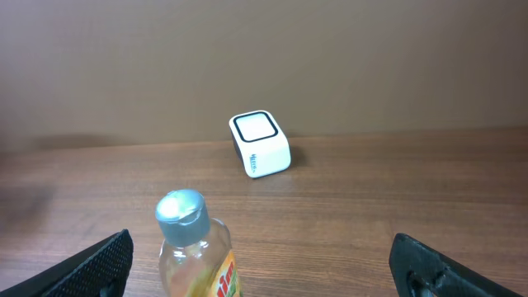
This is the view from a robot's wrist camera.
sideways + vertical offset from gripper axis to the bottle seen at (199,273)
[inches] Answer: left 1.6; down 3.0
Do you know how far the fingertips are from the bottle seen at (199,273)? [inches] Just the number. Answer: 4.0
